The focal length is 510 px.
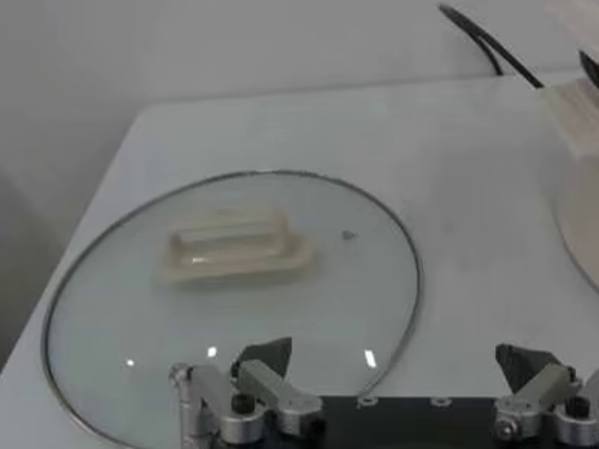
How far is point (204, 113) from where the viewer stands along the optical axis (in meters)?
0.64

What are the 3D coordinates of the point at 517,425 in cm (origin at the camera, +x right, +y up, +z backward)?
(6.3, -5.8, -13.9)

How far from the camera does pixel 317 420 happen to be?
0.15 meters

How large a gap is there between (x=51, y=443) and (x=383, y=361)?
0.699 feet

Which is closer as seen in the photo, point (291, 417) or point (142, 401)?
point (291, 417)

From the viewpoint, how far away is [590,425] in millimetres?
136

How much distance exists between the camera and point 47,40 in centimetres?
61.6

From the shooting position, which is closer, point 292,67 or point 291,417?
point 291,417

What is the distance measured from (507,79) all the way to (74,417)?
0.59 m

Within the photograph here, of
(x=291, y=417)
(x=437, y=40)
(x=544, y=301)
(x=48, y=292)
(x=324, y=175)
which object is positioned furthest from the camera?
(x=437, y=40)

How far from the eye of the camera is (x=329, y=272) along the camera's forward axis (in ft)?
1.33

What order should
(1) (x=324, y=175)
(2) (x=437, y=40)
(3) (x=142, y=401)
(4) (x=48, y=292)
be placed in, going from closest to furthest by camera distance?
(3) (x=142, y=401) < (4) (x=48, y=292) < (1) (x=324, y=175) < (2) (x=437, y=40)

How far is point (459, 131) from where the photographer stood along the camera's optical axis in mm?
550

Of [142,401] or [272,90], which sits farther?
[272,90]

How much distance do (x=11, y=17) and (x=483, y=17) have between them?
1.759ft

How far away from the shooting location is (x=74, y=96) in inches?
25.92

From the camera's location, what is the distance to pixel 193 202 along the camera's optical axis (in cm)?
49.0

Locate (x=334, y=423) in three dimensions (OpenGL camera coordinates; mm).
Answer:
(11, -59, -150)

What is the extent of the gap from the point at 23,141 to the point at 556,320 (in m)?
0.66

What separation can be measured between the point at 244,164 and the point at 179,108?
16.0 cm

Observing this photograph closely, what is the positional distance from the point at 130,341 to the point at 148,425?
0.228 feet

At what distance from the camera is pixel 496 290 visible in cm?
37.9

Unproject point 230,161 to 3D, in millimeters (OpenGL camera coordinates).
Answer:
(-70, 66, -550)
